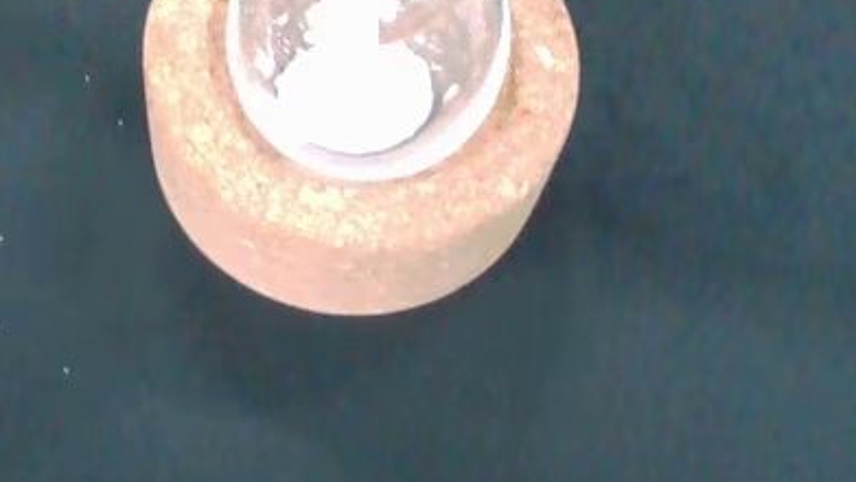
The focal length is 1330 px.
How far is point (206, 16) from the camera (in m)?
0.24
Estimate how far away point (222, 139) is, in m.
0.23
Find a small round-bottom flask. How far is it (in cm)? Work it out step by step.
Location: (368, 5)
Edge pixels: (228, 21), (509, 21)
Span in pixels = 509 - 228 = 281 px
Actual span ≈ 4.9 cm
Depth = focal length × actual span / span in pixels = 1330 × 4.9 / 281 = 23.2 cm
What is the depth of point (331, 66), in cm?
22.6
